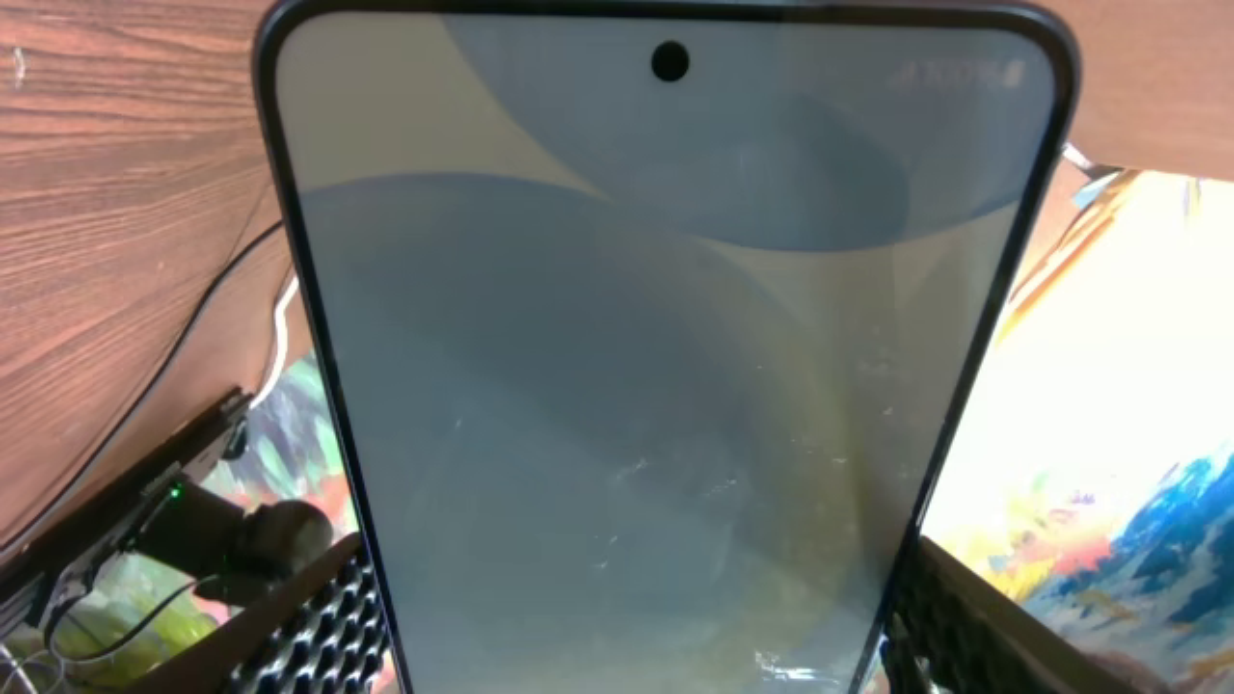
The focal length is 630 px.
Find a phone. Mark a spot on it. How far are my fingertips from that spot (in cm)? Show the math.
Where the fingertips would meet: pixel (612, 570), depth ≈ 9.5 cm
Phone: pixel (662, 213), depth ≈ 6.4 cm
Forward = object depth - fingertip depth = 6.4 - 9.5 = -3.1 cm
Right of the fingertips ≈ 0.5 cm
Down from the fingertips ≈ -4.7 cm
Straight-line distance = √(forward² + right² + down²) = √((-3.1)² + 0.5² + (-4.7)²) = 5.7 cm
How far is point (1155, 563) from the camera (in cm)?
123.7
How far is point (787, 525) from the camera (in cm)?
8.0
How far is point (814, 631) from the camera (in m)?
0.089
